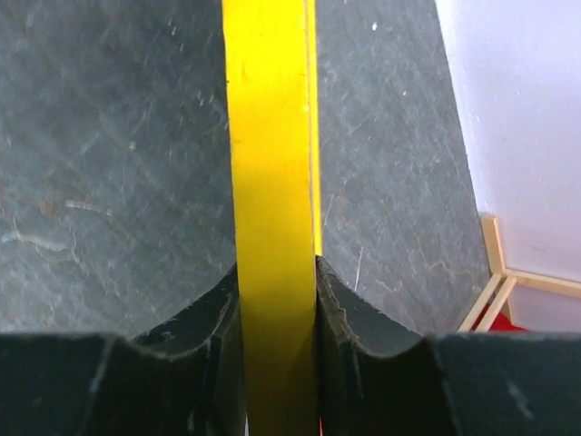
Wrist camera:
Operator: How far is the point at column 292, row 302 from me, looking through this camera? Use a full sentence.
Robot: The photo places the point at column 292, row 302 at a depth of 10.2 centimeters.
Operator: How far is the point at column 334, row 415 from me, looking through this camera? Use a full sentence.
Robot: The photo places the point at column 334, row 415 at a depth of 8.1 centimeters.
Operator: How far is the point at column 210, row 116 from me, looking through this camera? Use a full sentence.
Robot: The photo places the point at column 210, row 116 at a depth of 35.6 centimeters.
